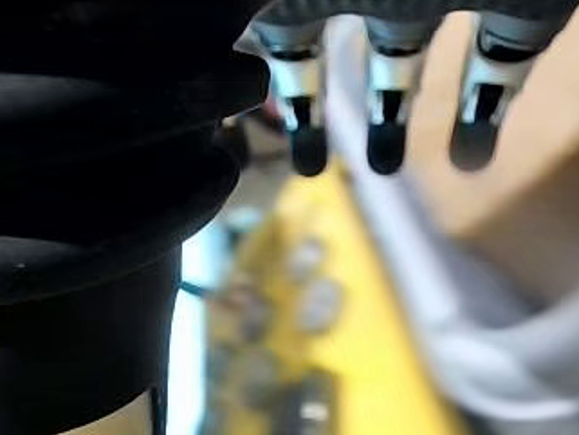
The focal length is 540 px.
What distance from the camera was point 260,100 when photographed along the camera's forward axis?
0.075 m

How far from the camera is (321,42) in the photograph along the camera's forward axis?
0.460 ft

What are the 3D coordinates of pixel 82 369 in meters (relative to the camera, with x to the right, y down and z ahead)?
(-0.028, 0.021, 0.076)

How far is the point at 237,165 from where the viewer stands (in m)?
0.081

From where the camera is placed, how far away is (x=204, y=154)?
7.5 centimetres

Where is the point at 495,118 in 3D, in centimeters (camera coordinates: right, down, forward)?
(5.6, -2.7, 14.6)

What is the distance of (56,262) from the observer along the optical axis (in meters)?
0.062

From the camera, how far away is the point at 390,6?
95 mm

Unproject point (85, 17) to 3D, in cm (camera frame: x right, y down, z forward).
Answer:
(-2.0, -2.0, 5.5)

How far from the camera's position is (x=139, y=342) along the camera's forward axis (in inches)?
3.19

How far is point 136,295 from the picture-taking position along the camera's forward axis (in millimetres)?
76

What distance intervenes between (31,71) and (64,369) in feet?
0.134

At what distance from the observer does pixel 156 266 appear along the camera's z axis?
0.077m
